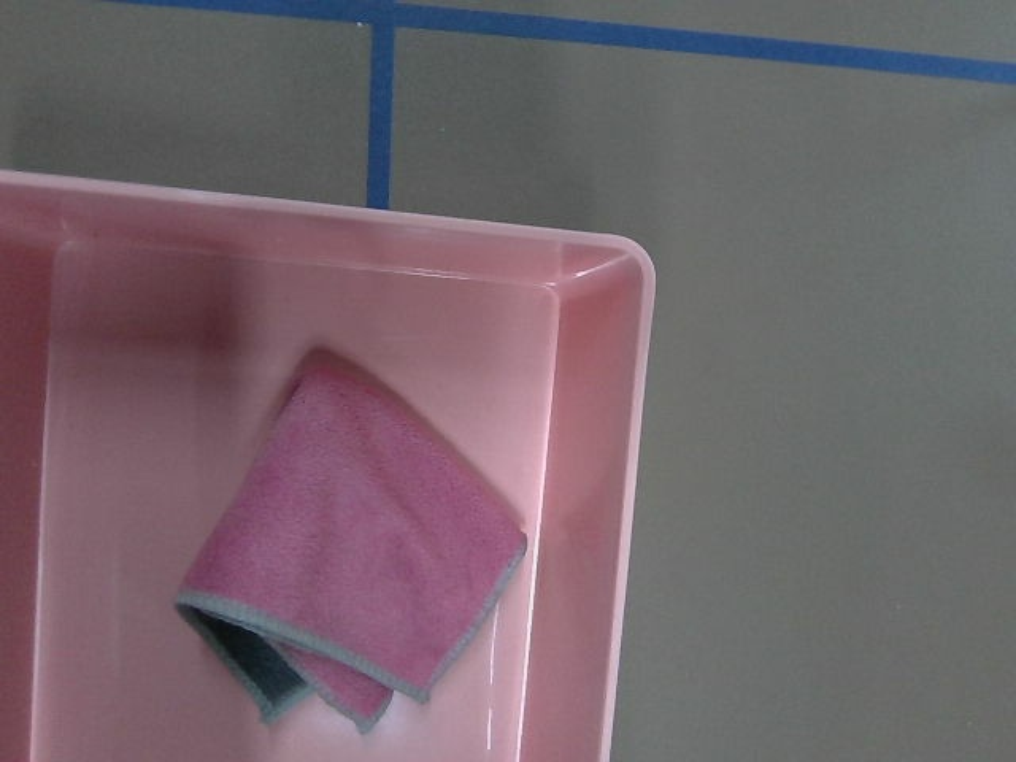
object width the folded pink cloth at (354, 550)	12.3cm
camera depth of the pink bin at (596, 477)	28.3cm
